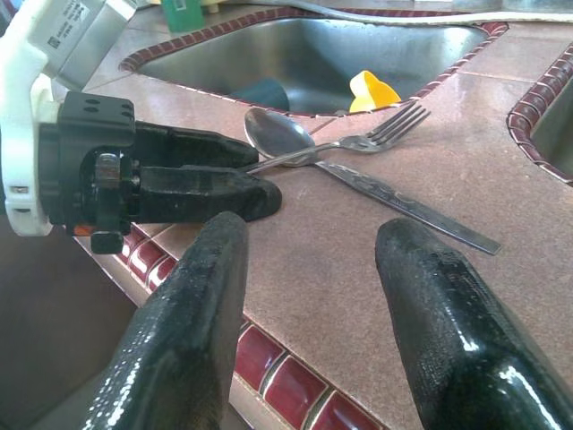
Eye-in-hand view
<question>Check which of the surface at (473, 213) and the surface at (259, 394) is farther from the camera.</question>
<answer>surface at (473, 213)</answer>
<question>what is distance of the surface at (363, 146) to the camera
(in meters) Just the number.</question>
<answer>0.226</answer>
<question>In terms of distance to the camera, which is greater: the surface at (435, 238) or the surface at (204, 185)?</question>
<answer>surface at (204, 185)</answer>
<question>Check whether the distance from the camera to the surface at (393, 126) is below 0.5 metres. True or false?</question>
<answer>True.</answer>
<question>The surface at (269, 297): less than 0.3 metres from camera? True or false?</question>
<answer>True.</answer>
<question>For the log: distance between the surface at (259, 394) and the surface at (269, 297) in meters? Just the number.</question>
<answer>0.037</answer>
